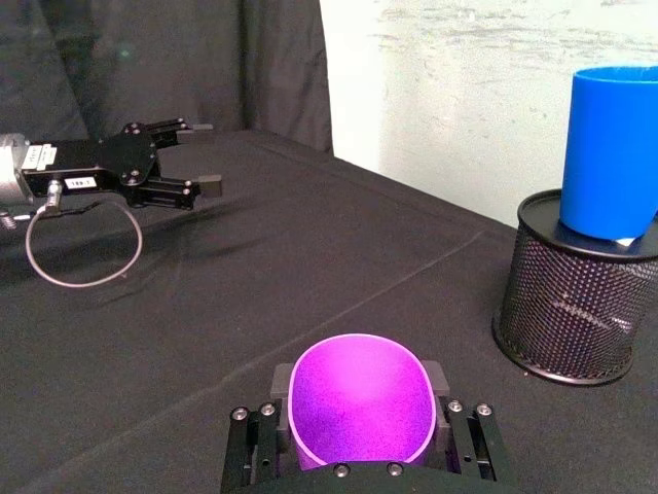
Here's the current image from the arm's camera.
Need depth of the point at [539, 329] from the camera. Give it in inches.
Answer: Depth: 9.9 inches.
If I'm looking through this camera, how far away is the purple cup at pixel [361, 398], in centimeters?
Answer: The depth is 16.9 centimeters.
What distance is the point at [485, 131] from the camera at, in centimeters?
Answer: Depth: 73.4 centimeters.
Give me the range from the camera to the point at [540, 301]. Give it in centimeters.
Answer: Maybe 24.2 centimeters.
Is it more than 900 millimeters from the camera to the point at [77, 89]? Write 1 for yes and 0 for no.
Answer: 0
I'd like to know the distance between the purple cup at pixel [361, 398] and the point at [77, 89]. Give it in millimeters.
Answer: 731 millimeters or so.
